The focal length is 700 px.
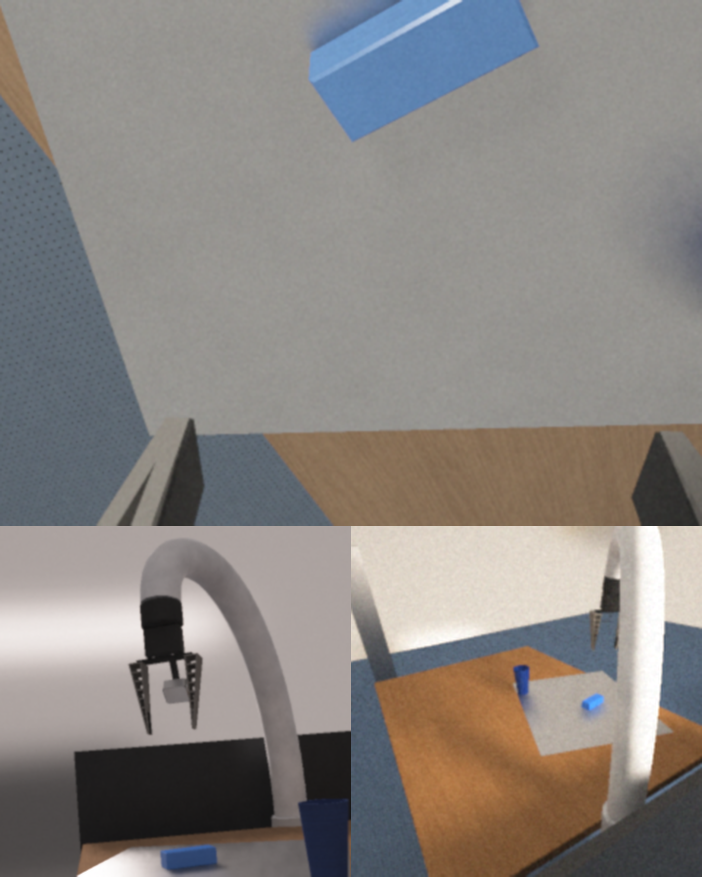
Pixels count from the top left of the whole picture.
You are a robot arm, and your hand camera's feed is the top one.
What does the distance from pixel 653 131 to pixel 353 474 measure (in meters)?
0.324

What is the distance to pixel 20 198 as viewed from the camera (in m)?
1.475

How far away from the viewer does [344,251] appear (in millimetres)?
375

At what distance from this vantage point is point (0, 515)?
2320 mm

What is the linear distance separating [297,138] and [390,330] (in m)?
0.141

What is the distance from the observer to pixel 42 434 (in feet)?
6.654

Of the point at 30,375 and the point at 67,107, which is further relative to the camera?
the point at 30,375

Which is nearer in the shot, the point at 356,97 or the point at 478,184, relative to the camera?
the point at 356,97

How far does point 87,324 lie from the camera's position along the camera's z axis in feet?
5.675

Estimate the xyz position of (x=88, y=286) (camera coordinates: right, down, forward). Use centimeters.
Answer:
(-60.5, 5.6, 164.5)

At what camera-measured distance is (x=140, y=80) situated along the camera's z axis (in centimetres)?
30.9

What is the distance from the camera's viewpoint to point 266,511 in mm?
2329

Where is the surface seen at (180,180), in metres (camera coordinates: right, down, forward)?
(-0.082, -0.040, 0.343)

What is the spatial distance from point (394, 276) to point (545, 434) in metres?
0.190

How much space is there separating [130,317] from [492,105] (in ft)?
0.766

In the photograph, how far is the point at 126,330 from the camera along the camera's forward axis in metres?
0.414

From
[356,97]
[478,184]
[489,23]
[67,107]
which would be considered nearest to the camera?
[489,23]
